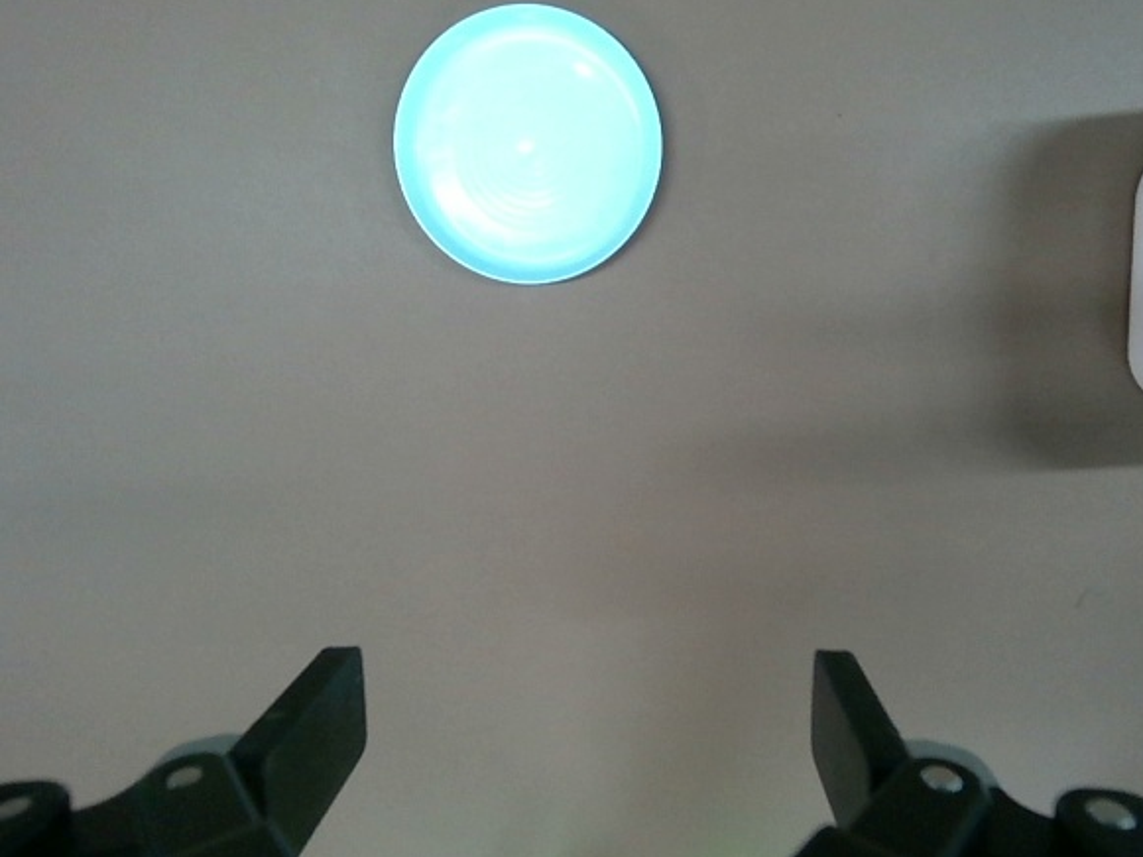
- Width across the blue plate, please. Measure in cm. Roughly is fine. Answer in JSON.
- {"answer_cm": 19}
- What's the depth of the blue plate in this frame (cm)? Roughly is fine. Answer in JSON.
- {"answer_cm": 53}
